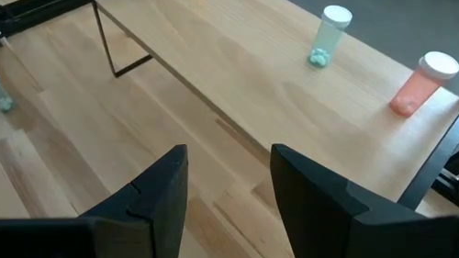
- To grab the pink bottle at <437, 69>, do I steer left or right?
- right
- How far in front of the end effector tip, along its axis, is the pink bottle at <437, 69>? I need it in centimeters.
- approx. 14.0 cm
